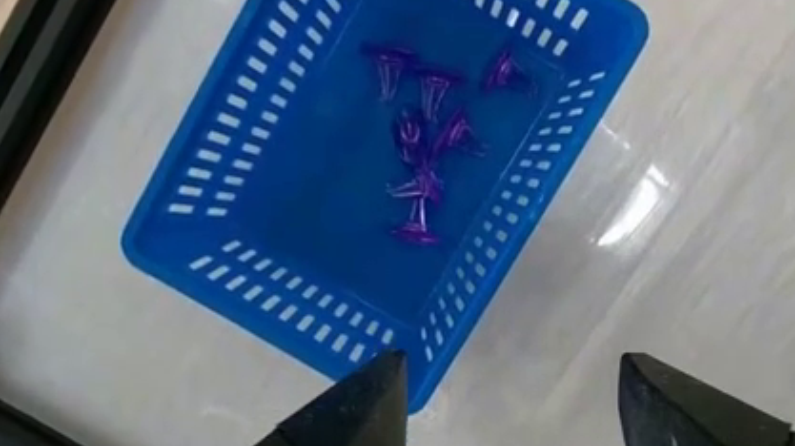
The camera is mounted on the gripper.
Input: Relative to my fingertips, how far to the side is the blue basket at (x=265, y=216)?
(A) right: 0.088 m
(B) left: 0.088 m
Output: (B)
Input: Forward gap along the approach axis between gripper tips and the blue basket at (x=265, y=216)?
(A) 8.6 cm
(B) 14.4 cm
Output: (B)
